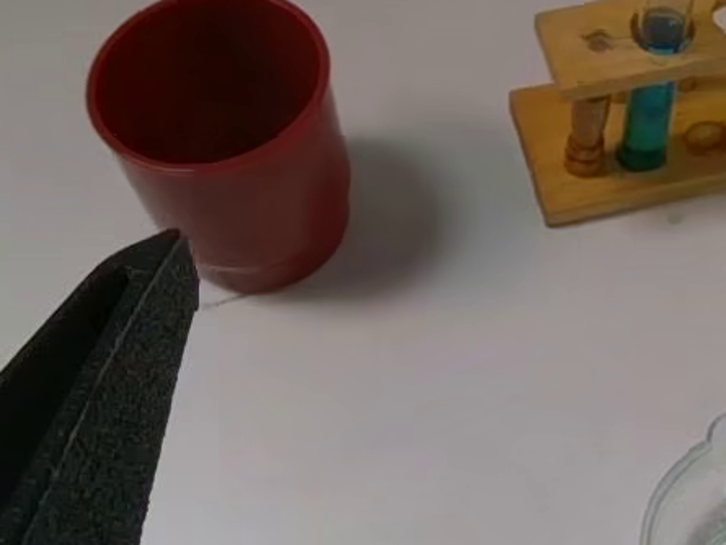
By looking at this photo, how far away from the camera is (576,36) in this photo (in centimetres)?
36.3

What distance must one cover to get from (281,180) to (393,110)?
0.12 m

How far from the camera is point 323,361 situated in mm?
411

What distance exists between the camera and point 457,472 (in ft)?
1.24

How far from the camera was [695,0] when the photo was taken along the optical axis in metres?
0.36

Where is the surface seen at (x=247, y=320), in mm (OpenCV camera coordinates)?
(-43, 19, 424)

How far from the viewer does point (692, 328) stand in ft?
1.29

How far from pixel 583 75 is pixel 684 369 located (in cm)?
11.8

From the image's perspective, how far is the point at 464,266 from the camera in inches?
16.71

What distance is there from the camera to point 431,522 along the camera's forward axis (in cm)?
37.0

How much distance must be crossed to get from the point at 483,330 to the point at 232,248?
9.9cm

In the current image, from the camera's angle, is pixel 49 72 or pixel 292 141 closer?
pixel 292 141

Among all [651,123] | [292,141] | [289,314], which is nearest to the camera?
[292,141]

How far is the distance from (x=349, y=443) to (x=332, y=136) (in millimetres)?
112

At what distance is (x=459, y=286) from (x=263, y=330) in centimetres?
7.8

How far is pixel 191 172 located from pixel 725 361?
0.674ft

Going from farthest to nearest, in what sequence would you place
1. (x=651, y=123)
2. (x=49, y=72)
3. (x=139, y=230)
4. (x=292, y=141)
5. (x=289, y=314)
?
(x=49, y=72) > (x=139, y=230) > (x=289, y=314) > (x=651, y=123) > (x=292, y=141)

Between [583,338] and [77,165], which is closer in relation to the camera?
[583,338]

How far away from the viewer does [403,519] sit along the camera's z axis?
37.2 centimetres

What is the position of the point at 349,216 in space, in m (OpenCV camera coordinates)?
(-0.003, -0.023, 0.439)

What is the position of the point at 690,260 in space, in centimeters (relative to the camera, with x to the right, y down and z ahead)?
(13.3, -0.5, 41.0)

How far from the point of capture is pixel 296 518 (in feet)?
1.24

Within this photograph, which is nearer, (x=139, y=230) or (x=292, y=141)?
(x=292, y=141)
